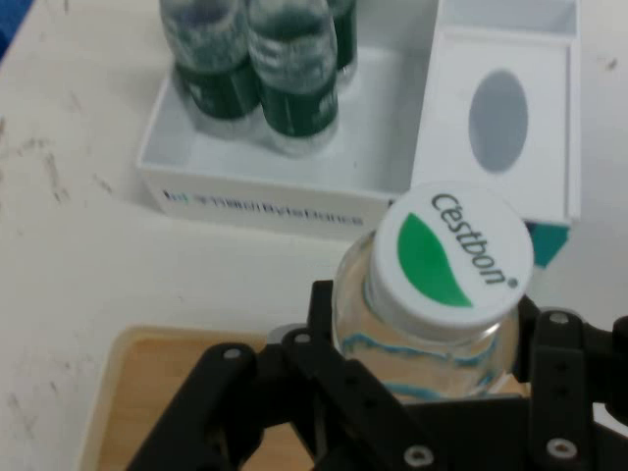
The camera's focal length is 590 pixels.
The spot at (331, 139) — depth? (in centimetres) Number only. 48.7
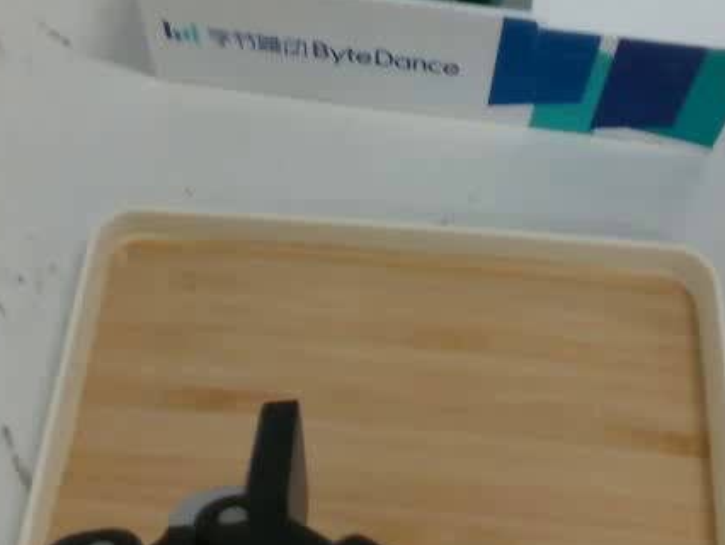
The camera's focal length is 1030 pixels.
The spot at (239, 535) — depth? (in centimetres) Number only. 13.0
